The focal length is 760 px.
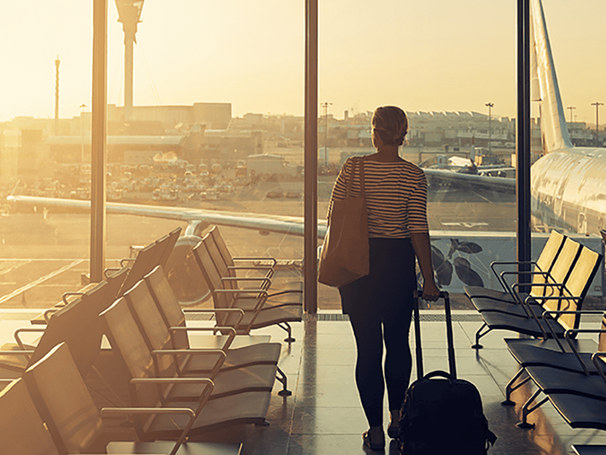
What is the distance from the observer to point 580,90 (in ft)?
22.7

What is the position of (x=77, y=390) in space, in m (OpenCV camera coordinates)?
(-0.74, 0.53, 2.51)

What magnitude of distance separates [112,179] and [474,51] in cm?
363

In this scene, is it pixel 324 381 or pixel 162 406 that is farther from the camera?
pixel 324 381

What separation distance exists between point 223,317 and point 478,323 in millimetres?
2683

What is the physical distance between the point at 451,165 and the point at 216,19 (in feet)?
8.52

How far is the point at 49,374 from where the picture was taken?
2338mm

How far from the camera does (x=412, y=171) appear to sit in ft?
12.4

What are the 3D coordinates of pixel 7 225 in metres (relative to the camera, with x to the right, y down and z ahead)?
(-2.85, -0.02, 7.47)

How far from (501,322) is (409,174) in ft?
5.96

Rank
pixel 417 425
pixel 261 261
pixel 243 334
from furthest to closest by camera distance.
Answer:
pixel 261 261 > pixel 243 334 > pixel 417 425

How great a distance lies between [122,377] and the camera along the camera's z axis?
469 cm

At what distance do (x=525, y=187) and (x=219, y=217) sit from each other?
9.49ft

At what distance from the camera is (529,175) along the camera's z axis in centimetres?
714

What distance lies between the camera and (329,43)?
23.6 feet

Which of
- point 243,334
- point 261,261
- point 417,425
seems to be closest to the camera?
point 417,425

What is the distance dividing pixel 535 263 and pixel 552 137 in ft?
4.08

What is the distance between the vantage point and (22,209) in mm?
7463

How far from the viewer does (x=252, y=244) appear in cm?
714

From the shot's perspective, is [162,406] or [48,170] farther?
[48,170]

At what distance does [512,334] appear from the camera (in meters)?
6.67

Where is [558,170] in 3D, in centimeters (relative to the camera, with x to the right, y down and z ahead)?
(249, -56, 738)

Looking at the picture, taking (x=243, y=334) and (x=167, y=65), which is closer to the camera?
(x=243, y=334)
